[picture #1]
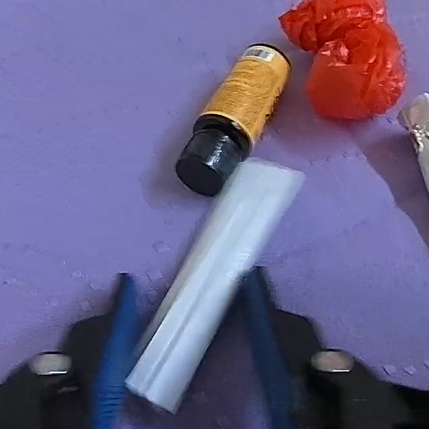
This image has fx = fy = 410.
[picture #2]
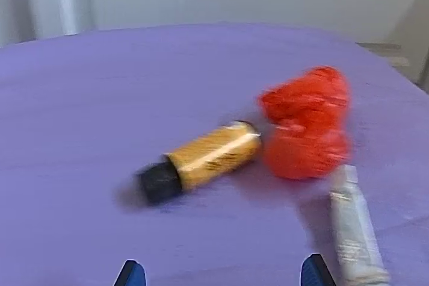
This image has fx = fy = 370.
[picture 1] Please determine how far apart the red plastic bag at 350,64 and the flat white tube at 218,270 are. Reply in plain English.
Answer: The vector from the red plastic bag at 350,64 to the flat white tube at 218,270 has a length of 9.4 cm.
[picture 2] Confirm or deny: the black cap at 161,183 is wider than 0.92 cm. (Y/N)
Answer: Y
